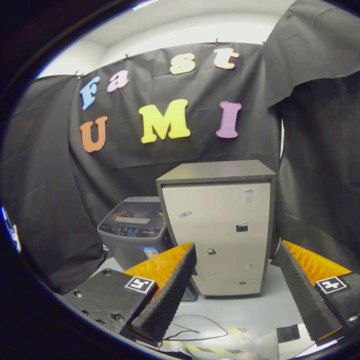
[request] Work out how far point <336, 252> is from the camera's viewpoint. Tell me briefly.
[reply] Measured from the camera, point <336, 252> is 35.5 cm away.
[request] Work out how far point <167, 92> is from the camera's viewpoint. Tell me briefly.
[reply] Measured from the camera, point <167, 92> is 89.4 cm away.
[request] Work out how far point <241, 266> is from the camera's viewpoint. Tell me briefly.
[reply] Measured from the camera, point <241, 266> is 37.9 cm away.
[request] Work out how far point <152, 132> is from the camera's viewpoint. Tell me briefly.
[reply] Measured from the camera, point <152, 132> is 98.2 cm away.
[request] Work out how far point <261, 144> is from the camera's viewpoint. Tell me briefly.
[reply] Measured from the camera, point <261, 144> is 82.6 cm away.
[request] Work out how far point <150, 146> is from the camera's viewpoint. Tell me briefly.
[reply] Measured from the camera, point <150, 146> is 100.8 cm away.
